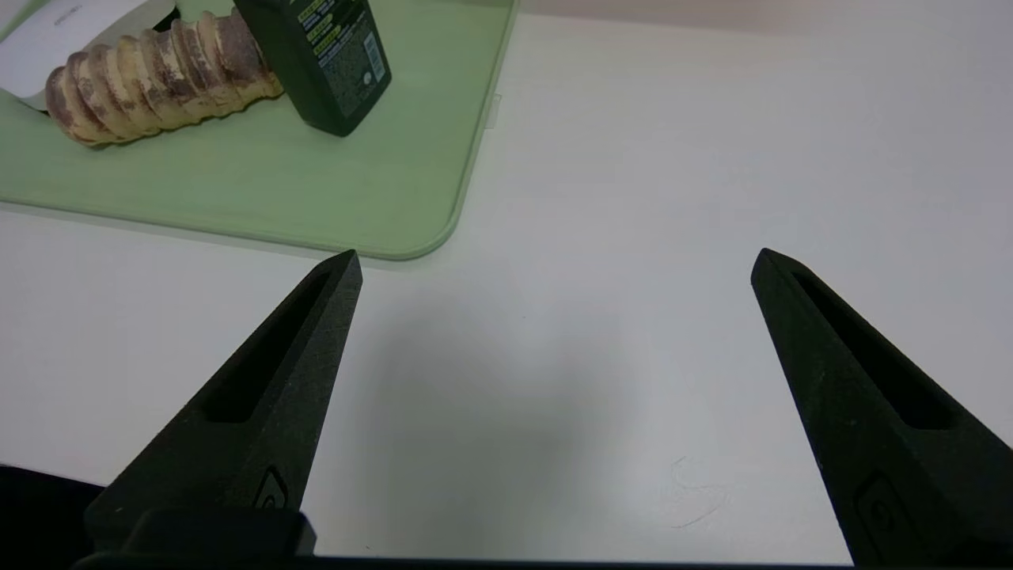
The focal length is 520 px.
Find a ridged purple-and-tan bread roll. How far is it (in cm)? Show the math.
Location: (131, 89)
Opposite edges: (144, 32), (173, 128)
Apparent size = sqrt((173 - 144)^2 + (128 - 32)^2) = 100 px
Physical size: about 6.0 cm
Depth = focal length * physical size / apparent size = 520 * 6.0 / 100 = 31.2 cm
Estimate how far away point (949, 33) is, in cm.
35.1
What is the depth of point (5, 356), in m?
0.285
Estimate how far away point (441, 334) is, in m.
0.277
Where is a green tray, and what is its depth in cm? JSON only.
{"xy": [248, 175], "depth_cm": 32.7}
